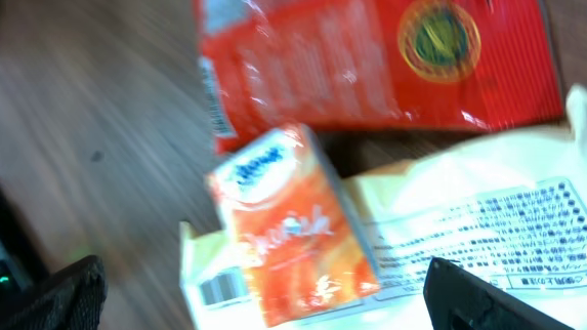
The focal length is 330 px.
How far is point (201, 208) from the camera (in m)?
0.23
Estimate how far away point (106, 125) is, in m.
0.27
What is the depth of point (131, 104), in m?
0.25
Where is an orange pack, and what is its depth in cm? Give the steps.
Location: (285, 208)
Endpoints: (258, 141), (326, 309)
Size in the image = sqrt((326 - 258)^2 + (309 - 141)^2) = 181 px
True size: about 7.3 cm
Depth = focal length * true size / size in the image = 330 * 7.3 / 181 = 13.3 cm
